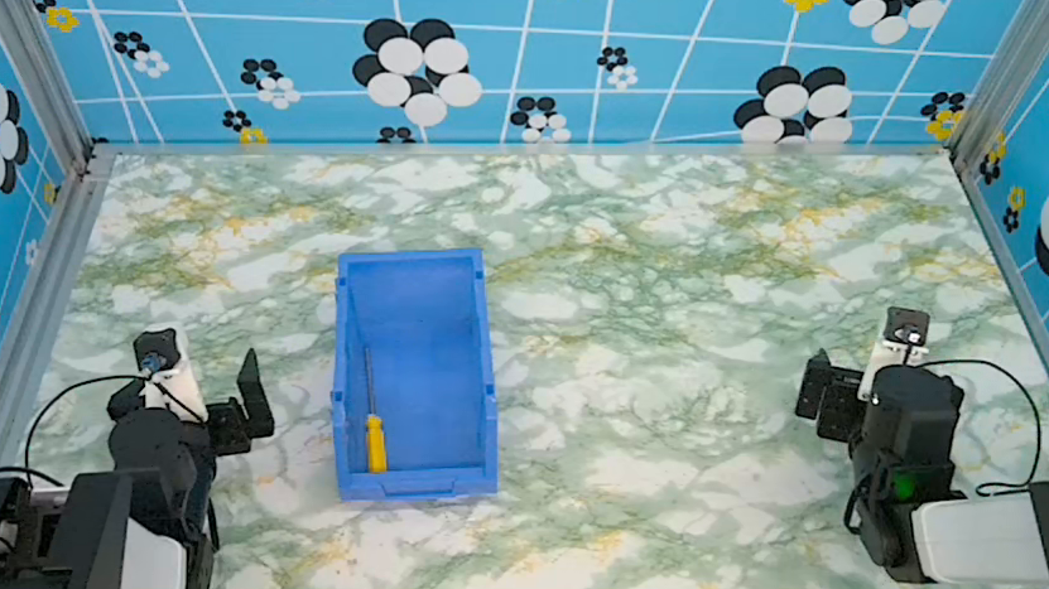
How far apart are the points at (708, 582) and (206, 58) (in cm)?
82.7
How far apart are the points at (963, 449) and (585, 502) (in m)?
0.398
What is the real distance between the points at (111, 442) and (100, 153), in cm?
63.3
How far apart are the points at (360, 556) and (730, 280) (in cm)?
52.6
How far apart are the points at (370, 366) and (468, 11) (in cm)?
43.7
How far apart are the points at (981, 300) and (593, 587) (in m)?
0.574
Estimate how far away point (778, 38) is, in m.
1.135
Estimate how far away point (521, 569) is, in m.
0.878
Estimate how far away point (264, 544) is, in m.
0.896
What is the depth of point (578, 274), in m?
1.098
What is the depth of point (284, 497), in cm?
93.1
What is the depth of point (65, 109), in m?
1.193
